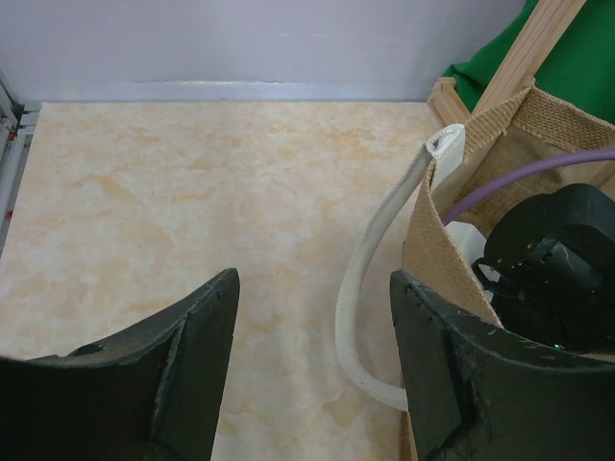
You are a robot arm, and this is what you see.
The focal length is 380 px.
From this vantage point, how far off is the spot at (125, 357)? 66 millimetres from the camera.
I'd like the distance from the camera to the spot at (488, 390). It's about 65 millimetres away.
From the camera's point of view, is the spot at (312, 77) more than 900 millimetres away? Reply YES or NO. NO
Would the spot at (553, 162) be farther from the viewpoint than the spot at (160, 320)? Reply YES or NO. YES
Distance, the spot at (125, 357) to the spot at (312, 77)? 625 millimetres
Camera distance of the spot at (198, 152)? I'd estimate 513 millimetres.
